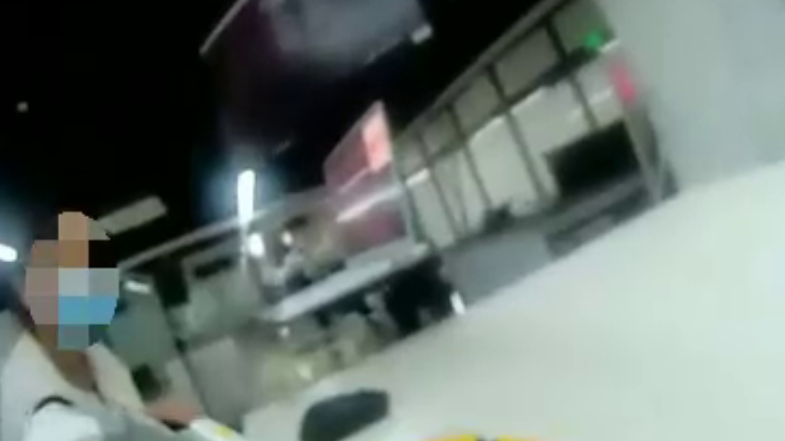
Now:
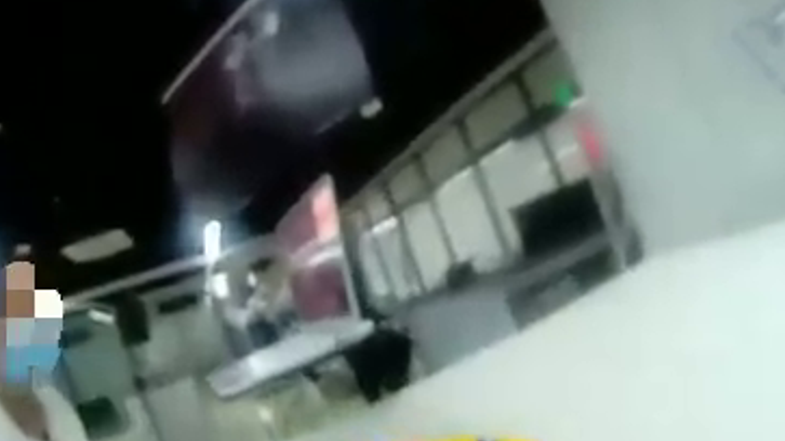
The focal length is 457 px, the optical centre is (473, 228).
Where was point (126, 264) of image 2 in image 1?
[162, 231]
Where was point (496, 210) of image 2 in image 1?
[530, 156]
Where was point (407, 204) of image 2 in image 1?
[440, 154]
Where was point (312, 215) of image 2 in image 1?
[363, 144]
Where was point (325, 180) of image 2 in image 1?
[376, 107]
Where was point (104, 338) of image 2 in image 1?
[142, 306]
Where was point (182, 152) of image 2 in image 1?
[227, 99]
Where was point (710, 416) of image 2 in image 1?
[771, 303]
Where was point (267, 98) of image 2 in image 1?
[311, 38]
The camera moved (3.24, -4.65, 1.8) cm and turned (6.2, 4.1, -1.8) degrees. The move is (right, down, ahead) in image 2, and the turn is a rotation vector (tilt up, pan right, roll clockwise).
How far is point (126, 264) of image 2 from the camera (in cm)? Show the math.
Same point in image 1: (162, 231)
Lens distortion: too large to triangulate
Depth by eye ≈ 357.0 cm
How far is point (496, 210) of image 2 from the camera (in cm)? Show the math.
Same point in image 1: (530, 156)
Lens distortion: small
With the camera's turn undone = (530, 156) rotated by (-6.2, -4.1, 1.8) degrees = (498, 208)
Shift in x = 498 - 496 = 2 px, too small to triangulate
Depth by eye ≈ 495.5 cm
